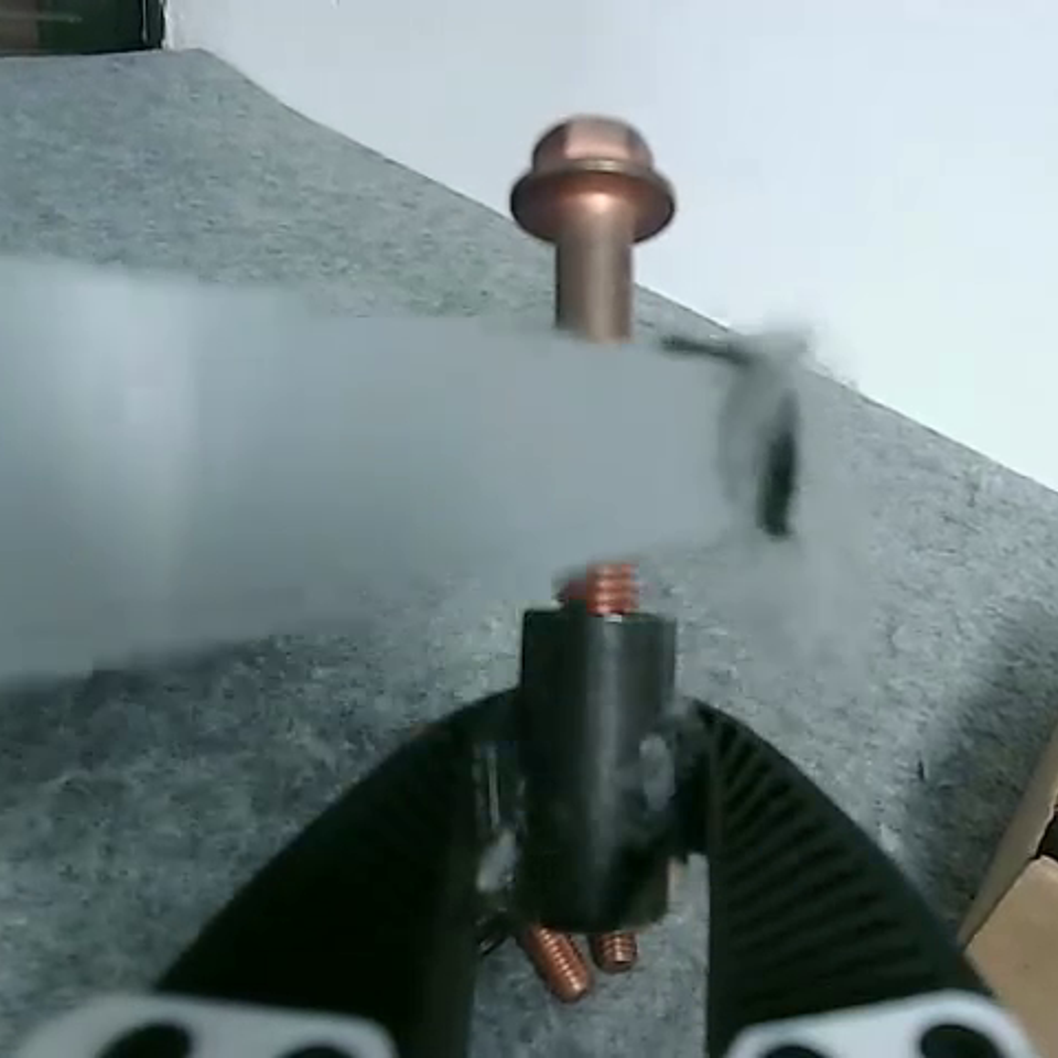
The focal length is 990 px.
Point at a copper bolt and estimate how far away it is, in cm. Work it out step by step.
Position in the image: (589, 197)
Endpoints: (513, 197), (637, 241)
Size in the image = √((637 − 513)² + (241 − 197)²) = 132 px
True size ≈ 1.6 cm
Distance = focal length × true size / size in the image = 990 × 1.6 / 132 = 12.0 cm
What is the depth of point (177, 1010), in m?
0.070
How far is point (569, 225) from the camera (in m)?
0.115
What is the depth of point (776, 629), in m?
0.327
